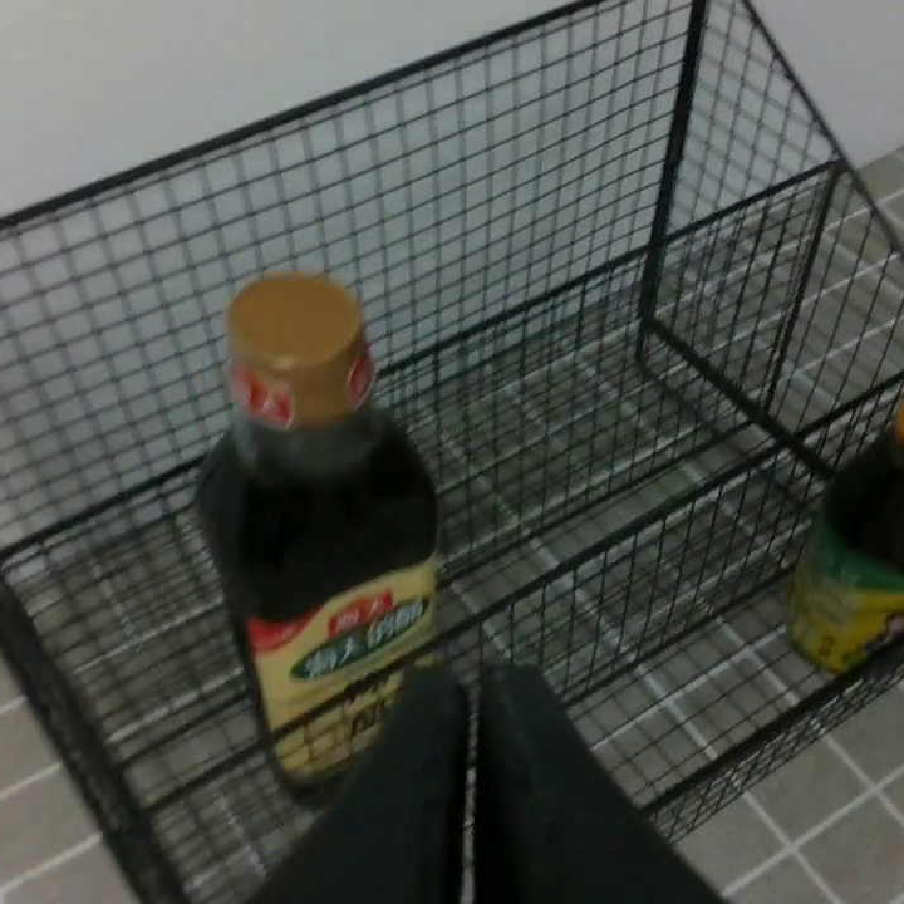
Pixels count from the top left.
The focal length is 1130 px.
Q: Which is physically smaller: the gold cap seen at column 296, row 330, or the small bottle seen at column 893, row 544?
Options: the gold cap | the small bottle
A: the gold cap
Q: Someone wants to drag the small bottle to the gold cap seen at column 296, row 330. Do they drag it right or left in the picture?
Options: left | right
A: left
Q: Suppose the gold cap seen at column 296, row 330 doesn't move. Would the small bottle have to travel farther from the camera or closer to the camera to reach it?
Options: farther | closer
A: closer
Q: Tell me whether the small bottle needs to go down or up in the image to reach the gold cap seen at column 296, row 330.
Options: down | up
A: up
